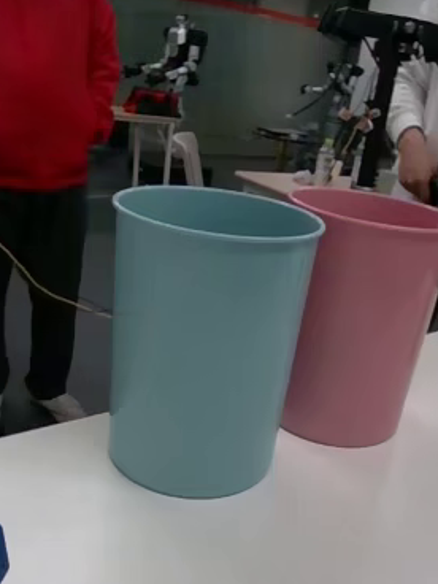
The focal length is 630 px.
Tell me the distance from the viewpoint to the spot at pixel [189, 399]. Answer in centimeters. 42.9
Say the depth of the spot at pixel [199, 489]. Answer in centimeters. 45.9
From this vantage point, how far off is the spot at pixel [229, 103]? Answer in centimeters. 508.5
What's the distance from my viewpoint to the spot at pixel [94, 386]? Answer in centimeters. 206.4
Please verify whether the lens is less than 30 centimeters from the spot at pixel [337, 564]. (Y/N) N.
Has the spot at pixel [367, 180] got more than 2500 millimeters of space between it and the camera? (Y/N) N.
